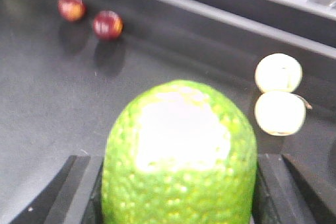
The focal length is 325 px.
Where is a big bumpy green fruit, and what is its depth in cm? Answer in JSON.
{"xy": [179, 169], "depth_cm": 9.9}
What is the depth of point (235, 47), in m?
0.735
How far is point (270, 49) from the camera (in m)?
0.697
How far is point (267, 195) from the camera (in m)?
0.101
